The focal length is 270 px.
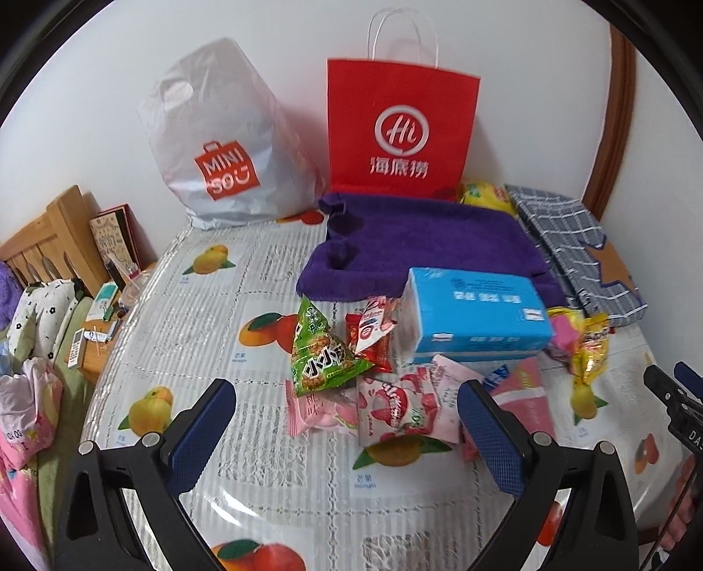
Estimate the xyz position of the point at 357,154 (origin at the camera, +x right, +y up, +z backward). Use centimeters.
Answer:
(1.7, 24.0, -38.2)

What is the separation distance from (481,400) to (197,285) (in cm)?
36.1

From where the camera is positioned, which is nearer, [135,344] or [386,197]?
[135,344]

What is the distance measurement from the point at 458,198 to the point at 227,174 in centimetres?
40.3

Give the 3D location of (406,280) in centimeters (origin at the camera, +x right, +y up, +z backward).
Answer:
(6.7, 2.8, -29.8)

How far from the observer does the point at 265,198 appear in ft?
1.281

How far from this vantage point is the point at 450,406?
213 mm

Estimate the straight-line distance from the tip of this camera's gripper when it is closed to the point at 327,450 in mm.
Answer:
113

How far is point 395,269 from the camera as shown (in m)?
0.348

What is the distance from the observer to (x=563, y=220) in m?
0.417

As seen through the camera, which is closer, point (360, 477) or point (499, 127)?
point (360, 477)

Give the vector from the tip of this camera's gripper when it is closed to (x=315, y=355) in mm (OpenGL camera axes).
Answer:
(-26, -7, -87)

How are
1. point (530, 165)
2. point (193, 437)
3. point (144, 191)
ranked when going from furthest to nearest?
point (144, 191), point (530, 165), point (193, 437)

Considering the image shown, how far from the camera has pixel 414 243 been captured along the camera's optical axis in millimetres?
392

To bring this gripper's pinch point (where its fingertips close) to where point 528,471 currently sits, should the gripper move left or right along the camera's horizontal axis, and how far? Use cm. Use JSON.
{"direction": "right", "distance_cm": 5.3}

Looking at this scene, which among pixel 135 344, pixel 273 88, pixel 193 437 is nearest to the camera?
pixel 193 437

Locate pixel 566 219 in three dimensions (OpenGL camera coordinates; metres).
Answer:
(0.471, 0.185, -0.417)

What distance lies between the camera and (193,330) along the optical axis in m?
0.282

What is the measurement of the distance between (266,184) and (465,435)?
1.345 feet

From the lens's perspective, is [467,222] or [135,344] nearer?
[135,344]

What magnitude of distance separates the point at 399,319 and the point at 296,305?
0.392ft

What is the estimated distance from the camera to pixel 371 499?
17.3 centimetres

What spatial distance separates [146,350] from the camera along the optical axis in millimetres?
259

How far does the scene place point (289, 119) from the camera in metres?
0.420

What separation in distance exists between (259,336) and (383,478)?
0.618 feet

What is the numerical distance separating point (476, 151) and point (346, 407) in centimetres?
55.3

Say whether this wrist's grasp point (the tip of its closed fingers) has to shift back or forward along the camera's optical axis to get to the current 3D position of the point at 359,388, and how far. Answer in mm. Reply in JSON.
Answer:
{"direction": "forward", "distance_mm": 102}
